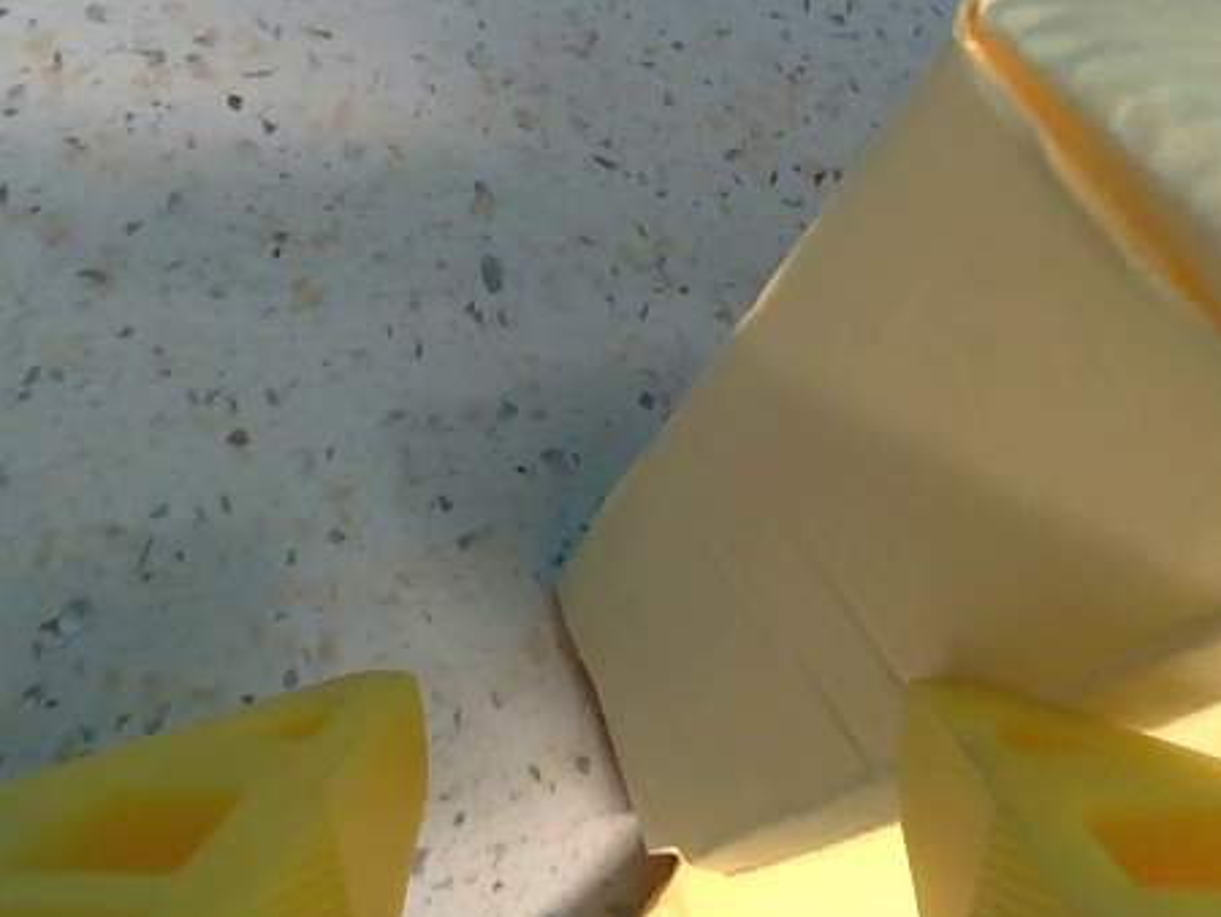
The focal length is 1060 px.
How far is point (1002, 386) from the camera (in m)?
0.076
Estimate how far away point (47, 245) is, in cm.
12.9
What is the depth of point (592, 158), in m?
0.163
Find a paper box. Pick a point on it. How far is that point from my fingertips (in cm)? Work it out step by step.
Where the fingertips would meet: pixel (662, 731), depth ~ 9.3 cm
Paper box: pixel (1086, 419), depth ~ 7.1 cm
Ahead = object depth - fingertip depth = 7.1 - 9.3 = -2.2 cm
Right of the fingertips ~ 2.8 cm
Down from the fingertips ~ -2.9 cm
Straight-line distance = sqrt(ahead**2 + right**2 + down**2) = sqrt((-2.2)**2 + 2.8**2 + (-2.9)**2) = 4.6 cm
